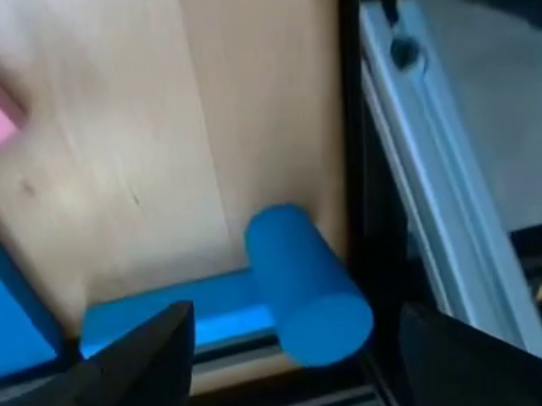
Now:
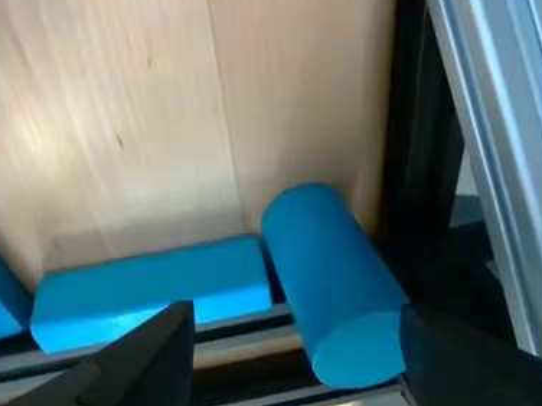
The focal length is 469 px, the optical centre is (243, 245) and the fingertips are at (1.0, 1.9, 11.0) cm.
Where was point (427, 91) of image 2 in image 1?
[369, 147]
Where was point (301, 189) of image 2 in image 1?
[273, 210]
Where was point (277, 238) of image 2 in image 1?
[256, 251]
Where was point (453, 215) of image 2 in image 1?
[408, 249]
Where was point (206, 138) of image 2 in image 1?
[202, 195]
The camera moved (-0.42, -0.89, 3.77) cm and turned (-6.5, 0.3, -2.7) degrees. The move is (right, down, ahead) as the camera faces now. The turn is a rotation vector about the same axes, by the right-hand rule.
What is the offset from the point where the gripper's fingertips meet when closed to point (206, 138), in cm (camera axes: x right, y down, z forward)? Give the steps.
In image 1: (202, 195)
Lens distortion: small
Without the rotation = (202, 195) rotated by (6.5, -0.3, 2.7) degrees = (202, 138)
Shift in x = 202 − 206 = -4 px, too small to triangulate
Depth ≈ 14.5 cm
Right of the camera = (x − centre x) × depth / focal length = (206 − 243) × 14.5 / 469 = -1.1 cm
Down from the camera = (y − centre y) × depth / focal length = (138 − 245) × 14.5 / 469 = -3.3 cm
Offset = (right, down, depth) − fingertips = (-1.1, -3.3, 14.5) − (1.0, 1.9, 11.0) = (-2.1, -5.2, 3.5) cm
Would the fingertips close on that exact spot? no
